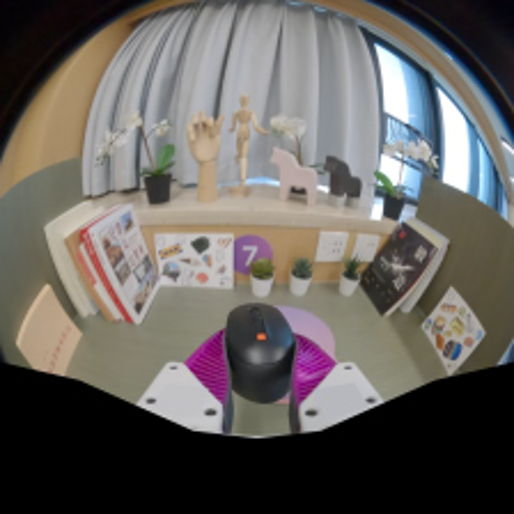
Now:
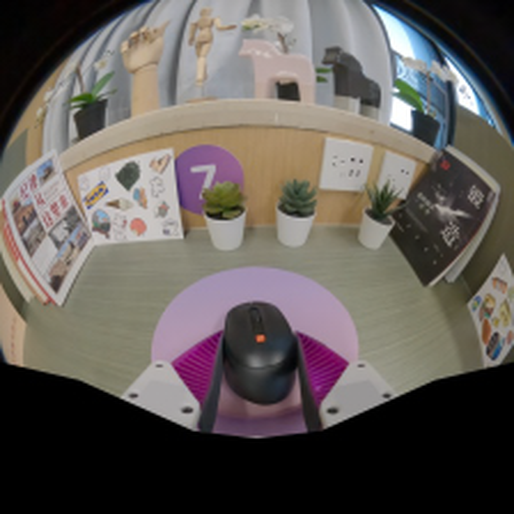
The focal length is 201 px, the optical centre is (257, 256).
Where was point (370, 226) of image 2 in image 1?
[345, 282]
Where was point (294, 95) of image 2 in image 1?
[304, 194]
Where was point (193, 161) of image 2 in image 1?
[245, 243]
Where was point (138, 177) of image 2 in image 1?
[208, 247]
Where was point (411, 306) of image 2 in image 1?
[370, 326]
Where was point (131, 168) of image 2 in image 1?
[203, 241]
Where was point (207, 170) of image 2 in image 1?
[252, 249]
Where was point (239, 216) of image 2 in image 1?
[270, 278]
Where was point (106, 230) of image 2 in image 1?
[175, 276]
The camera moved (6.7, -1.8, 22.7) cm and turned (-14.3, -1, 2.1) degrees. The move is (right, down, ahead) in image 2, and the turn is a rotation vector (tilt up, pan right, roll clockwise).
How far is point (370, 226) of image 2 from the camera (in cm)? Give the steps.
Match in image 1: (345, 282)
Lens distortion: too large to triangulate
Estimated depth ≈ 29.1 cm
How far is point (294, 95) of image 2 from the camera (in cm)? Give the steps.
Match in image 1: (304, 194)
Lens distortion: too large to triangulate
Estimated depth ≈ 26.9 cm
